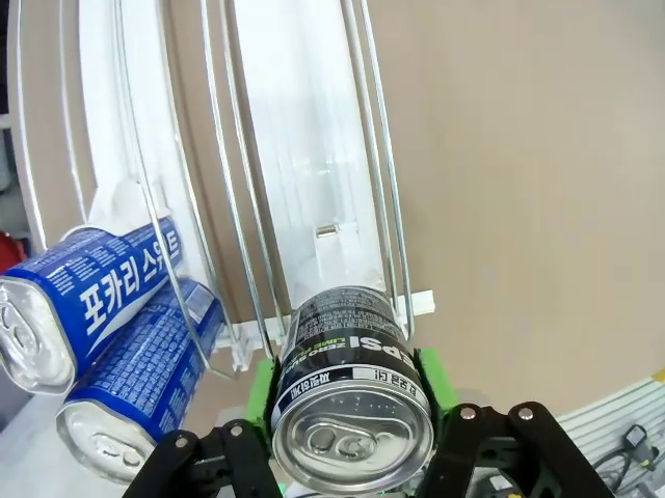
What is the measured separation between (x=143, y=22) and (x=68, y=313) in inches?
7.78

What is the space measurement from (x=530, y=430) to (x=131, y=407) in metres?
0.137

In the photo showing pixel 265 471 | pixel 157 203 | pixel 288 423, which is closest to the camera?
pixel 265 471

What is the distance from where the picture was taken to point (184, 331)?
0.589ft

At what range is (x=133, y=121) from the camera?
0.678 feet

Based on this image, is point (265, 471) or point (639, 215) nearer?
point (265, 471)

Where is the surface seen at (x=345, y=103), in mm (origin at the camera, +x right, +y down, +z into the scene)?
(3, -101, 213)

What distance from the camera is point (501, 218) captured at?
24.7cm

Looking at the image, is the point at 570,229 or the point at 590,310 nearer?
the point at 570,229

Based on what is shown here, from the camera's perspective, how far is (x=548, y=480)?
0.075 metres

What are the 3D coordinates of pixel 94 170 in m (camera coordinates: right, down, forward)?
(-0.172, -0.068, 0.218)

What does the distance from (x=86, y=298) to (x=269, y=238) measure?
0.132 meters

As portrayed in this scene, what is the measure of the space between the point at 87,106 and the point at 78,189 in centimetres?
6.0

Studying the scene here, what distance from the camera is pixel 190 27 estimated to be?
7.62 inches

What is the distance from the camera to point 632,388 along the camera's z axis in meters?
0.495

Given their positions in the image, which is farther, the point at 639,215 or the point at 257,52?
the point at 639,215

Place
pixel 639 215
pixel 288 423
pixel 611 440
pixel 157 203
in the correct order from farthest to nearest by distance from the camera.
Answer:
pixel 611 440, pixel 639 215, pixel 157 203, pixel 288 423

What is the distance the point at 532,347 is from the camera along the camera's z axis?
0.283m

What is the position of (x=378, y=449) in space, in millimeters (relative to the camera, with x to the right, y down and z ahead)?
(12, 58, 110)

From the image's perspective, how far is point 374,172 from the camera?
0.757 feet

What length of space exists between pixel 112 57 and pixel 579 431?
0.773 m

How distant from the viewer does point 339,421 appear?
0.354 ft
